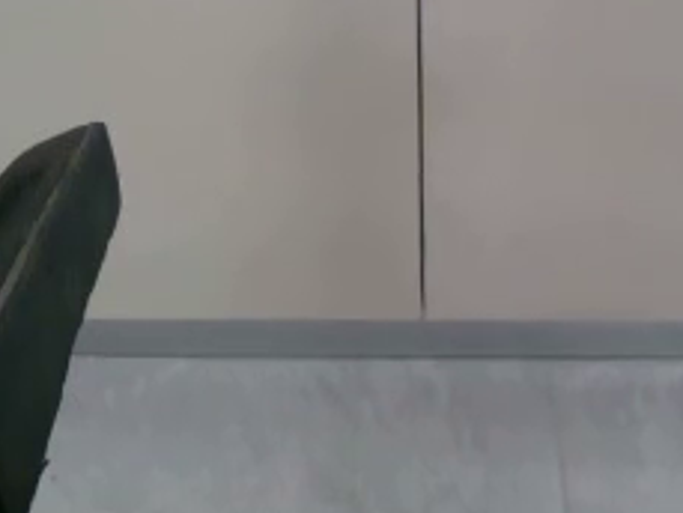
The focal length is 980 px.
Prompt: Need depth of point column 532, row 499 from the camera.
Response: It's about 86.8 cm away.

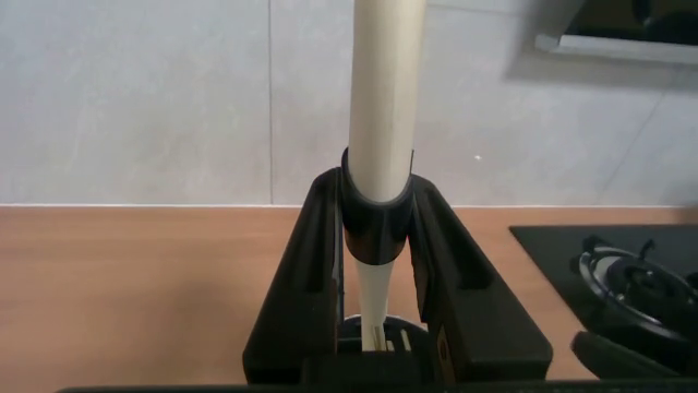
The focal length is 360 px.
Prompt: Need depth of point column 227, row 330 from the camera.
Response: It's about 48.2 cm away.

